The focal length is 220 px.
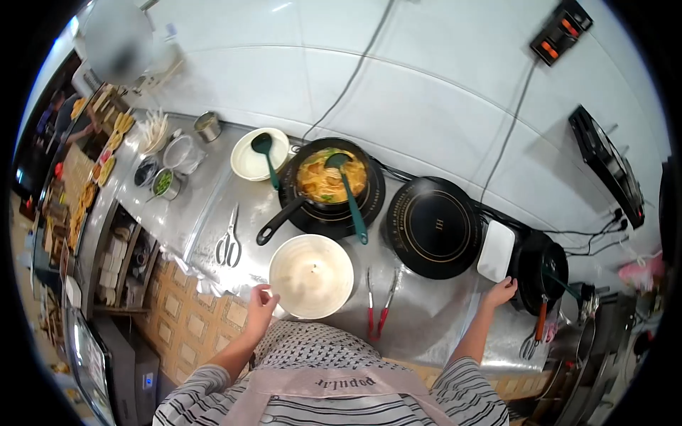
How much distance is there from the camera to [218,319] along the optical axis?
4.108 feet

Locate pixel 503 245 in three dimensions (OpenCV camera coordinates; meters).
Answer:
(0.587, 0.121, 0.643)

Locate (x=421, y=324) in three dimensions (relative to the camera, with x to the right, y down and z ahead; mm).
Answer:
(239, 349, 588)

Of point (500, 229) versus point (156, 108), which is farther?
point (156, 108)

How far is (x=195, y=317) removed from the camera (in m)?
1.221

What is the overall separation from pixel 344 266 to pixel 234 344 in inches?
13.36

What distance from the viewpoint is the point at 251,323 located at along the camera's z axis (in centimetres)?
37.5

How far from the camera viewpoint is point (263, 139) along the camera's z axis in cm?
74.5

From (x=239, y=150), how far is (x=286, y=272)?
1.536 feet

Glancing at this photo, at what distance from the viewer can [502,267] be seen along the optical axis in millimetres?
621

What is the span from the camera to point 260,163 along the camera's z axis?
2.433 ft

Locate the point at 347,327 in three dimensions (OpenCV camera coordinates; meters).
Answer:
(0.008, 0.339, 0.582)

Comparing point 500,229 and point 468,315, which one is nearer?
point 468,315

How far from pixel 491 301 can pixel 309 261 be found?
0.533 m

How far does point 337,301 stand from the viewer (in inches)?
21.81

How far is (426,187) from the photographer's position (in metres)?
0.665

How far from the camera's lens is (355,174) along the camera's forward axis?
615mm

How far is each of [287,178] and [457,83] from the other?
535 mm

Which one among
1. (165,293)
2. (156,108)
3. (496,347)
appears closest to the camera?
(496,347)

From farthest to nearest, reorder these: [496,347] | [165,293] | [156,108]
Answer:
[165,293]
[156,108]
[496,347]

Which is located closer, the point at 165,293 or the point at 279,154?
the point at 279,154

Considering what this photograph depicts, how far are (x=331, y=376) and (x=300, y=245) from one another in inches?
15.83

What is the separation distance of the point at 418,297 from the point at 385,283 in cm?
11.8
